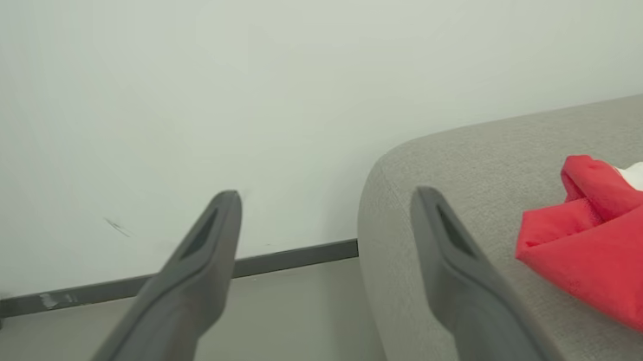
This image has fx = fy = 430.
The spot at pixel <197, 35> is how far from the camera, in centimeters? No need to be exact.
71
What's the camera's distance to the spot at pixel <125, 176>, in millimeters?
805
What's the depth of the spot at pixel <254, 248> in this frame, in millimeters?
907
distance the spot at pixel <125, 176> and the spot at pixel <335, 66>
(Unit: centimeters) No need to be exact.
44
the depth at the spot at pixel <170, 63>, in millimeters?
729
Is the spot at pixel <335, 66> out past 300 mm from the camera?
Yes
